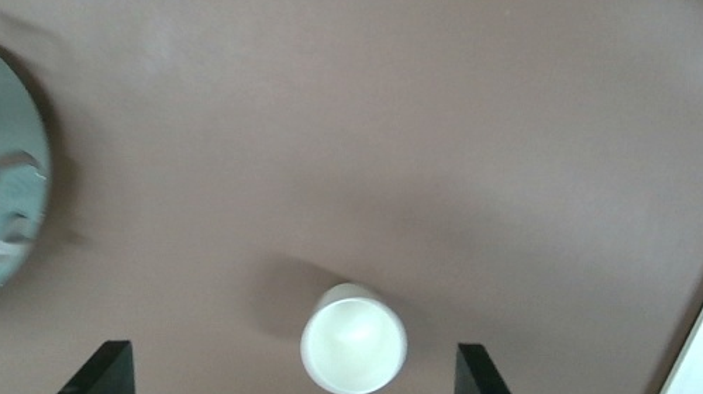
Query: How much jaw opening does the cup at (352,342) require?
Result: 81 millimeters
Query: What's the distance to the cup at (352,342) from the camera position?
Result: 432 millimeters
